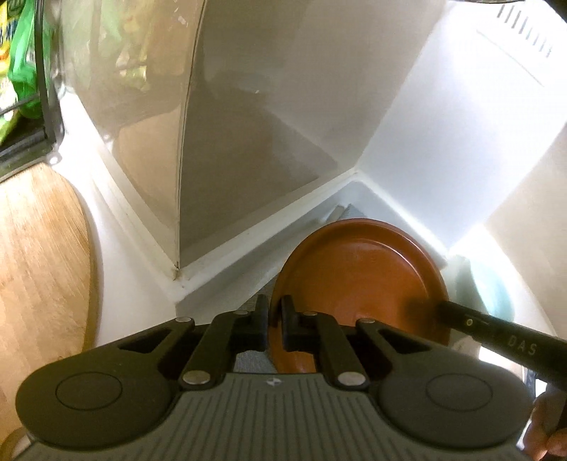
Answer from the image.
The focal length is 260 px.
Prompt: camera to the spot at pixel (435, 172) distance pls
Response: Depth: 9.7 inches.

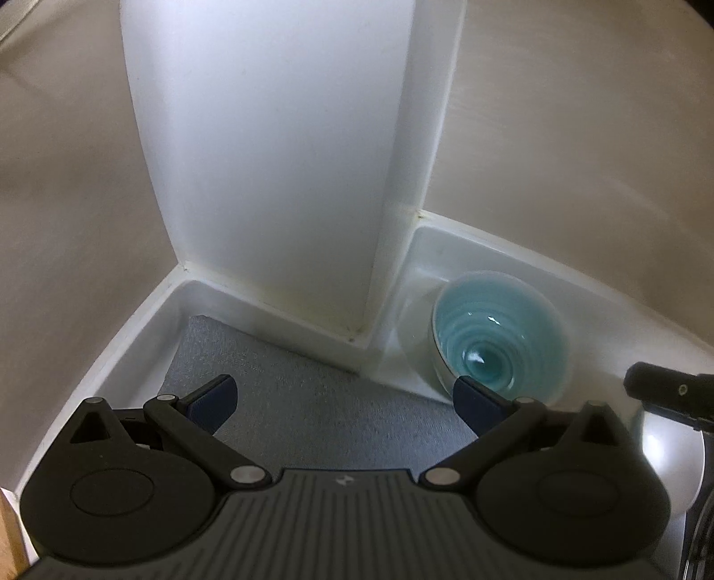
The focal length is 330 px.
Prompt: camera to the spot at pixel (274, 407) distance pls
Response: Depth: 8.2 inches.

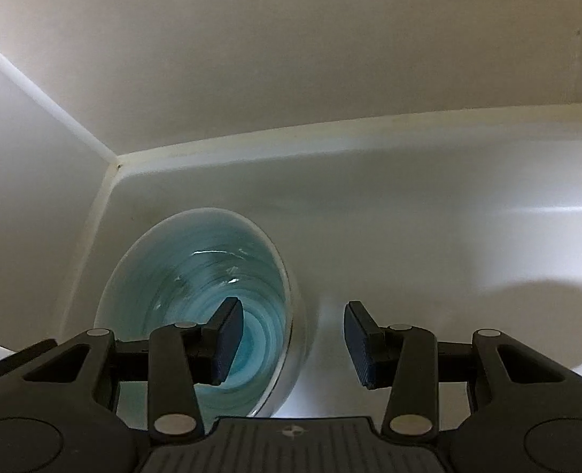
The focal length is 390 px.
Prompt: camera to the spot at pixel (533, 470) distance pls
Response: Depth: 1.7 inches.

